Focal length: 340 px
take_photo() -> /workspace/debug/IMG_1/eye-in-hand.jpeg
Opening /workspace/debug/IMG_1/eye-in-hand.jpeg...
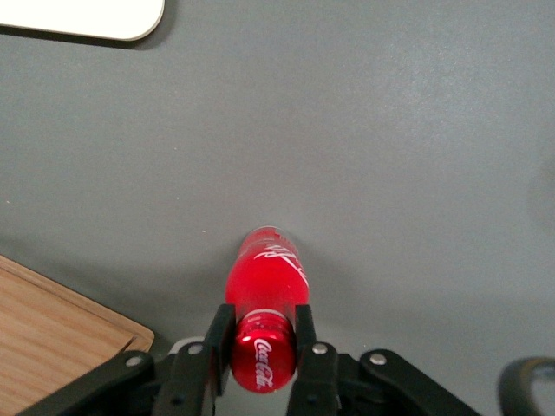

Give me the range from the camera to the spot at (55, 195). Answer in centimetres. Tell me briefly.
The spot at (55, 195) is at a depth of 30.9 cm.

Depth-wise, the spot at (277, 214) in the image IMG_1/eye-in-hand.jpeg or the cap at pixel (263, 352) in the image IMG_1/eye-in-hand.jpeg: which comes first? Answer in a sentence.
Measured from the camera, the closer of the spot at (277, 214) in the image IMG_1/eye-in-hand.jpeg and the cap at pixel (263, 352) in the image IMG_1/eye-in-hand.jpeg is the cap at pixel (263, 352) in the image IMG_1/eye-in-hand.jpeg.

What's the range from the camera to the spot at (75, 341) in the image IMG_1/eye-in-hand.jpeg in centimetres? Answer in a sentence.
The photo places the spot at (75, 341) in the image IMG_1/eye-in-hand.jpeg at a depth of 25.8 cm.

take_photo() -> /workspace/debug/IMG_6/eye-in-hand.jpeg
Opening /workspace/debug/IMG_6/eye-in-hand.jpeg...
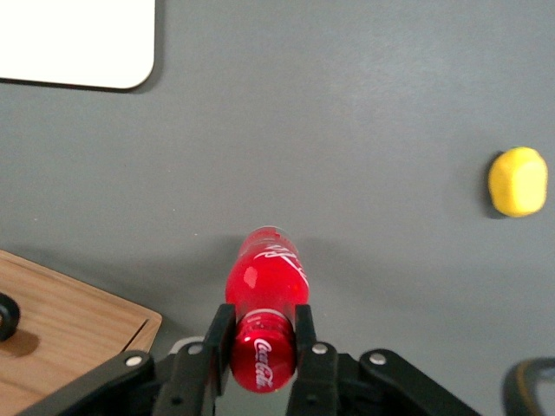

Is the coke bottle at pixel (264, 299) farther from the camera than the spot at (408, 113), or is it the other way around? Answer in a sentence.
Given the coke bottle at pixel (264, 299) and the spot at (408, 113), the farther one from the lens is the spot at (408, 113).

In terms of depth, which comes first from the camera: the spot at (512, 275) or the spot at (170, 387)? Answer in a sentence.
Between the spot at (512, 275) and the spot at (170, 387), the one that comes first in depth is the spot at (170, 387).

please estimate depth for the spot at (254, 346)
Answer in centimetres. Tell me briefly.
The depth at the spot at (254, 346) is 12.7 cm.

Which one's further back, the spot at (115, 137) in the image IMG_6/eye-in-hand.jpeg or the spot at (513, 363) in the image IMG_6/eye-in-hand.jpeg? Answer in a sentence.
Given the spot at (115, 137) in the image IMG_6/eye-in-hand.jpeg and the spot at (513, 363) in the image IMG_6/eye-in-hand.jpeg, the farther one from the lens is the spot at (513, 363) in the image IMG_6/eye-in-hand.jpeg.

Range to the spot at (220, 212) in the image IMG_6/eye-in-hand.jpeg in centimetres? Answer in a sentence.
The spot at (220, 212) in the image IMG_6/eye-in-hand.jpeg is at a depth of 39.6 cm.

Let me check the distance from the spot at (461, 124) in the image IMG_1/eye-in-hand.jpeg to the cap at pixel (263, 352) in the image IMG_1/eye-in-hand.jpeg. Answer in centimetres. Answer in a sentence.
The actual distance between the spot at (461, 124) in the image IMG_1/eye-in-hand.jpeg and the cap at pixel (263, 352) in the image IMG_1/eye-in-hand.jpeg is close to 27.9 cm.

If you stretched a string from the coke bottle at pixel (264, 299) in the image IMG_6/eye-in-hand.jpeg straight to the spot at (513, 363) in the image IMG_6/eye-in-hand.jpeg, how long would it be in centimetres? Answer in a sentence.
From the coke bottle at pixel (264, 299) in the image IMG_6/eye-in-hand.jpeg to the spot at (513, 363) in the image IMG_6/eye-in-hand.jpeg it is 46.6 cm.

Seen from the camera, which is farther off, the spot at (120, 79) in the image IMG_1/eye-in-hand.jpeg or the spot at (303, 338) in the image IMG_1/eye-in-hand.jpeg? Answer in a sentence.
Measured from the camera, the farther of the spot at (120, 79) in the image IMG_1/eye-in-hand.jpeg and the spot at (303, 338) in the image IMG_1/eye-in-hand.jpeg is the spot at (120, 79) in the image IMG_1/eye-in-hand.jpeg.

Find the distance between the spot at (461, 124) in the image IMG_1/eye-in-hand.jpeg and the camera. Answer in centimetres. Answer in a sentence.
From where the picture was taken, the spot at (461, 124) in the image IMG_1/eye-in-hand.jpeg is about 30.3 cm away.

